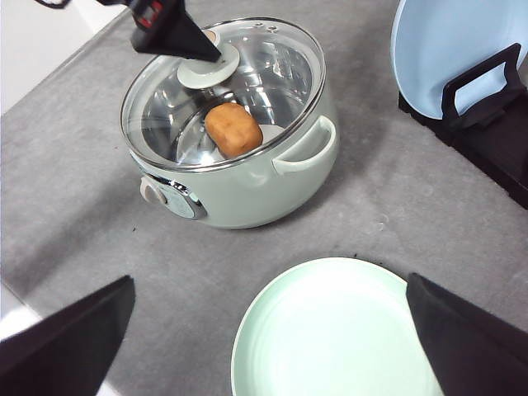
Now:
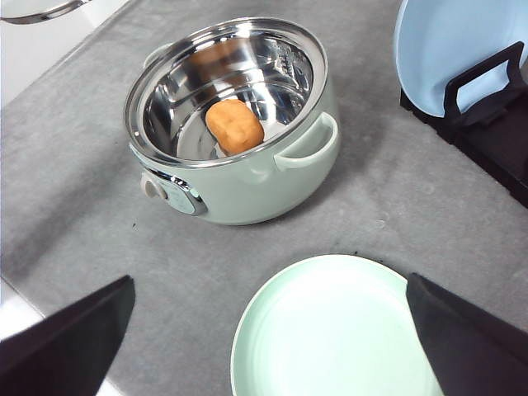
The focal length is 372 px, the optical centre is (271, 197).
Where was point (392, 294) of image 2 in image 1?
[392, 297]
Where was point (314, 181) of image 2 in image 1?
[313, 184]
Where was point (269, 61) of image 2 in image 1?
[267, 65]
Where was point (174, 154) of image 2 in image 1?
[173, 159]
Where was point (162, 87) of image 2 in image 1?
[160, 92]
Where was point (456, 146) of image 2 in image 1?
[455, 148]
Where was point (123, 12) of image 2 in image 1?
[122, 18]
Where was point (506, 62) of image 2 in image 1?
[503, 63]
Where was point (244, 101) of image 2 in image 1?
[243, 105]
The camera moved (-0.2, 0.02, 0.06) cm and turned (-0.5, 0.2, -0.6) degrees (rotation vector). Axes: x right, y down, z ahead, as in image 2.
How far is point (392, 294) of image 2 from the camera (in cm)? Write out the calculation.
Match in image 1: (392, 297)
Lens distortion: small
Corrected for the turn = (392, 297) rotated by (0.5, -0.2, 0.6) degrees = (389, 295)
Shift in x = 389 − 392 = -3 px, too small to triangulate
Depth ≈ 37.1 cm
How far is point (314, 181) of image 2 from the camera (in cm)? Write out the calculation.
Match in image 1: (313, 184)
Lens distortion: small
Corrected for the turn = (313, 184) rotated by (0.5, -0.2, 0.6) degrees = (312, 181)
Shift in x = 312 − 314 = -2 px, too small to triangulate
Depth ≈ 41.9 cm
